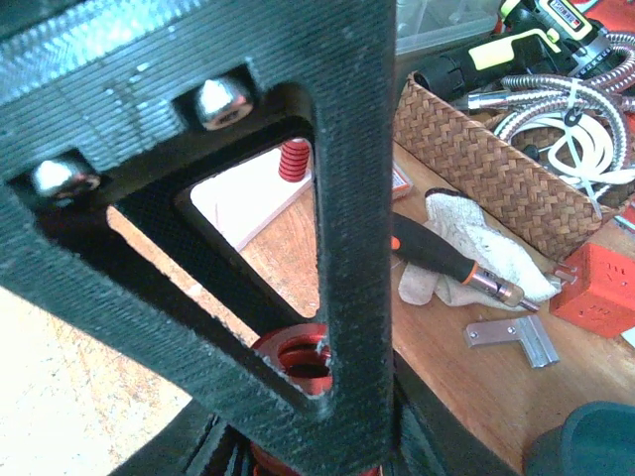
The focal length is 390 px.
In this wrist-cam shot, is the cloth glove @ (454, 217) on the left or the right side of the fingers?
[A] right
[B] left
A
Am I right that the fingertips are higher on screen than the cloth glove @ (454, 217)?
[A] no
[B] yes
A
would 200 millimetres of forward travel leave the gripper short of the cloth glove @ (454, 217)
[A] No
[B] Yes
B
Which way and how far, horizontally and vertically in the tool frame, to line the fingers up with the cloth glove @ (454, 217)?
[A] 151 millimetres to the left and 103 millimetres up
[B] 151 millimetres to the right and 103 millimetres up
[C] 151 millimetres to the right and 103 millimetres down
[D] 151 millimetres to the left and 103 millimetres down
C
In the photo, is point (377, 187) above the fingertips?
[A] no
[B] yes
B
